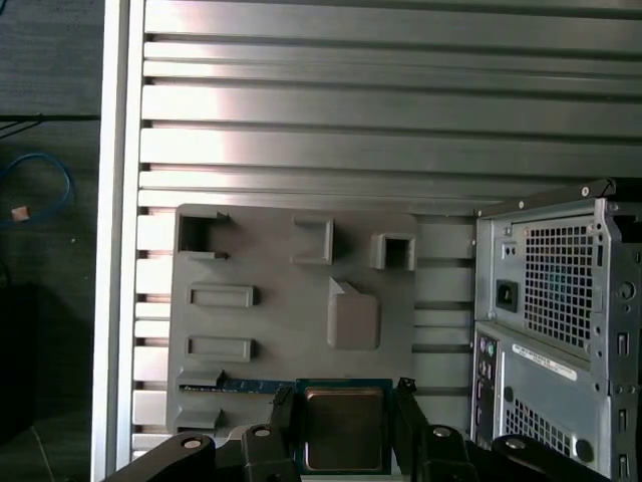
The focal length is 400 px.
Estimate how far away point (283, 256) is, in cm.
35.8
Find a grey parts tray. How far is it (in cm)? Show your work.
Pixel: (286, 295)
Edge pixels: (171, 317), (413, 328)
Size in the image = √((413 - 171)² + (328 - 317)²) = 242 px
Actual size ≈ 21.8 cm
Distance from the camera = focal length × actual size / size in the image = 400 × 21.8 / 242 = 36.0 cm
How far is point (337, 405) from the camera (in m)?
0.149
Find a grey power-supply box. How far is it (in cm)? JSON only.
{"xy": [558, 296], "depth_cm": 26.4}
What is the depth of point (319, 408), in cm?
14.9
